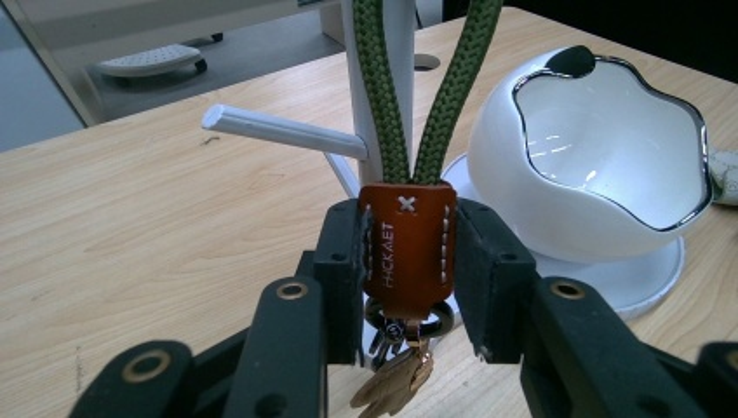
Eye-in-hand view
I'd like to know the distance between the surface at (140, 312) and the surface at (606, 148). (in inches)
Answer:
13.0 in
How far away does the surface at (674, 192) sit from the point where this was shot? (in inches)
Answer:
8.6 in
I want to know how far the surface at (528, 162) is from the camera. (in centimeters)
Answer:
19.2 cm
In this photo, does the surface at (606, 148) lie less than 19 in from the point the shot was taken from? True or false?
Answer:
True
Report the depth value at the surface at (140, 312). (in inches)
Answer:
9.4 in
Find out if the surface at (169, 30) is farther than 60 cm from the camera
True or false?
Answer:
True
